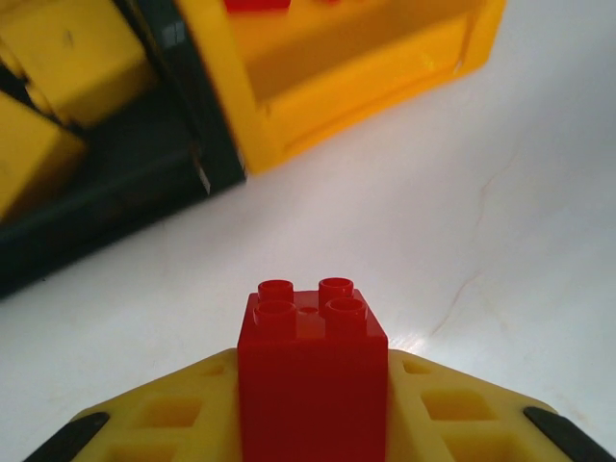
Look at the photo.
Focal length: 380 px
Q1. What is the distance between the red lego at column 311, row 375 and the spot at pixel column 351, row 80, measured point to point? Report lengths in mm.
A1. Close to 110 mm.

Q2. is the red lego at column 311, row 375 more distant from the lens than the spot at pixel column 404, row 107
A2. No

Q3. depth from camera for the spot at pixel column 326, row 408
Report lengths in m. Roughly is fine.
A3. Close to 0.08 m.

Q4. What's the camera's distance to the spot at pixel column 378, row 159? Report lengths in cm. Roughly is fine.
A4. The depth is 19 cm.

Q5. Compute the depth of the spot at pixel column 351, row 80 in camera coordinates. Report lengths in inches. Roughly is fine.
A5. Somewhere near 6 in.

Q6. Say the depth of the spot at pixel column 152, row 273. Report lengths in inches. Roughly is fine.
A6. I'd estimate 7 in.

